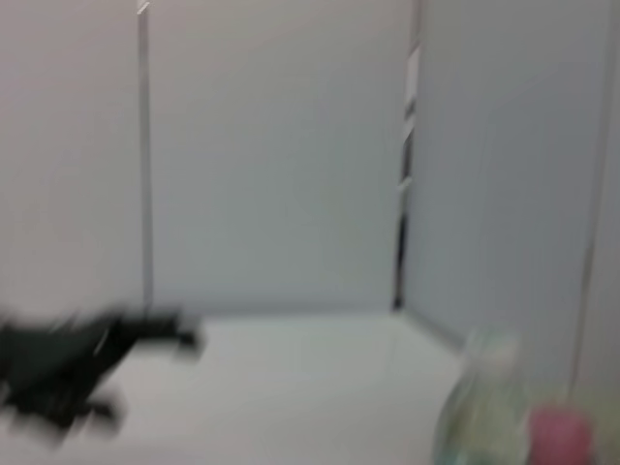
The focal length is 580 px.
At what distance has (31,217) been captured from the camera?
83.2cm

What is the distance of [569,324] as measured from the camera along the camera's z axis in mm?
628

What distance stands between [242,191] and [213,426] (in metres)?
0.39

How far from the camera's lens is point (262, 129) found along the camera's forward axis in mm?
889

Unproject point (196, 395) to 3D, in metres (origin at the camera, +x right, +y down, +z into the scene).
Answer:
(-0.141, 0.191, 0.695)

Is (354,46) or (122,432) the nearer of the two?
(122,432)

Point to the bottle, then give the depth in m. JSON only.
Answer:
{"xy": [480, 411], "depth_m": 0.363}

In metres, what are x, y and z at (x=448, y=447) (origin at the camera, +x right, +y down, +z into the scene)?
(0.082, 0.133, 0.369)

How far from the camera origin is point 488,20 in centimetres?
74.9

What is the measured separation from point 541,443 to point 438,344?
14.27 inches

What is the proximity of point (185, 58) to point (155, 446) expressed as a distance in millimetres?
529

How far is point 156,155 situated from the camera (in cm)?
85.7

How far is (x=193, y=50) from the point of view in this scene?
0.84m

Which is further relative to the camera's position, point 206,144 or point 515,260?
point 206,144

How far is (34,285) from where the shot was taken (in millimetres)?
851

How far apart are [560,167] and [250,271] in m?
0.49

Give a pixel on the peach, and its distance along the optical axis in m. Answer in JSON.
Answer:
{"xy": [556, 431], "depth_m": 0.529}

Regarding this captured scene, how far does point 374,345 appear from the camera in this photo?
0.91 meters

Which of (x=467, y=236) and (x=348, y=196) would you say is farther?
(x=348, y=196)
